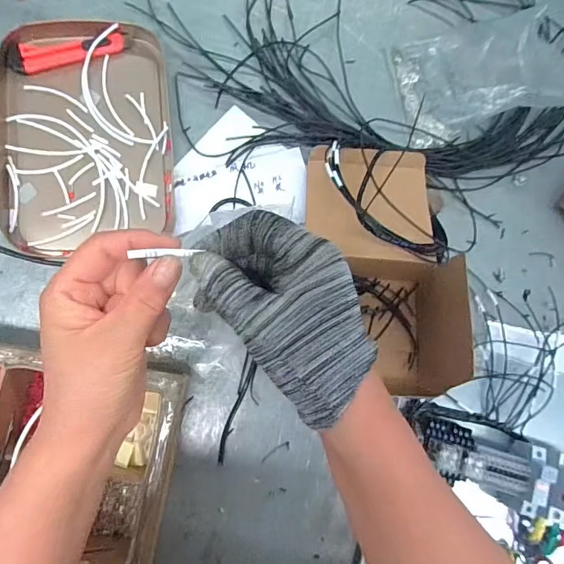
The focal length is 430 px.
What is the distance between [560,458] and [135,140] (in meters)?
0.660

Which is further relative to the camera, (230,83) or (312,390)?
(230,83)

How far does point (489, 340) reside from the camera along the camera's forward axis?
594 mm

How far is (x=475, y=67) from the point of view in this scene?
1.976ft

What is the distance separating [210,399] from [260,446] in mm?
84

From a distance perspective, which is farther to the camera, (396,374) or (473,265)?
(473,265)

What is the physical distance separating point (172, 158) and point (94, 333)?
0.384 m

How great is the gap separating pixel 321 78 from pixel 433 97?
15.6 centimetres

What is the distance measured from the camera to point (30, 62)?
1.830 ft

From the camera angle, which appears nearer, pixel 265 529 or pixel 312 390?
pixel 312 390

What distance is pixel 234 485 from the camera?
20.54 inches

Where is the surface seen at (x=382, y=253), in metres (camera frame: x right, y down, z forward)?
(0.117, -0.033, 0.520)

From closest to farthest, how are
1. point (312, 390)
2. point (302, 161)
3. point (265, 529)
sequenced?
1. point (312, 390)
2. point (265, 529)
3. point (302, 161)

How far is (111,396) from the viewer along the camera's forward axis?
0.236 meters

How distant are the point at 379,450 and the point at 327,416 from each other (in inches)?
1.33

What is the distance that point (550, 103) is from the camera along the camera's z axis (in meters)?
0.611

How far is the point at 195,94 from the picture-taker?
0.591 meters

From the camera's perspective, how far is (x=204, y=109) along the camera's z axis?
590mm

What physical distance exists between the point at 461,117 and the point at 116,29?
46.9cm

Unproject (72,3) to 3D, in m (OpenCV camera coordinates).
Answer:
(-0.285, -0.378, 0.586)

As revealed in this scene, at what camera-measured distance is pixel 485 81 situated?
587mm

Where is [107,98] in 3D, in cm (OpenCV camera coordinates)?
(-23.2, -24.2, 57.0)

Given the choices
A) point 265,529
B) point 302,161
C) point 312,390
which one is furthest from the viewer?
point 302,161
